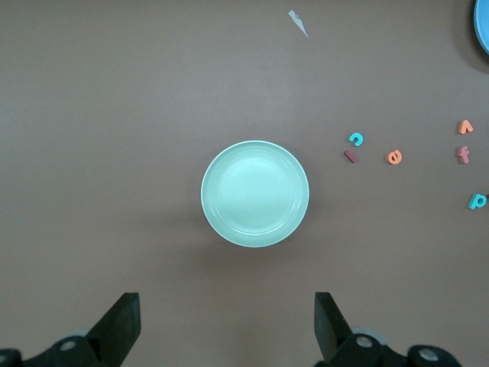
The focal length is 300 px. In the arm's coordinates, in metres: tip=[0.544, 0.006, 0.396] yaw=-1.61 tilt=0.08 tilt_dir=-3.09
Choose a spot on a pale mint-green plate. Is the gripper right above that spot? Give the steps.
Pale mint-green plate: at (255, 186)
Going straight down, the gripper lands at: (239, 184)
Error right in the image ≈ 0.029 m
Error up in the image ≈ -0.005 m
Image right, in the arm's axes = (cos(yaw), sin(yaw)) = (cos(-1.61), sin(-1.61)) = (-0.039, -0.999)
Image up, in the arm's axes = (-sin(yaw), cos(yaw)) = (0.999, -0.039)
Move = error right * image right + error up * image up = 0.029 * (-0.039, -0.999) + (-0.005) * (0.999, -0.039) = (-0.006, -0.029) m
New position = tip + move = (0.544, 0.006) + (-0.006, -0.029) = (0.538, -0.023) m
Distance to move = sqrt((-0.006)^2 + (-0.029)^2) = 0.030 m
Lined up (within 0.02 m)? 0.030 >= 0.02, so no
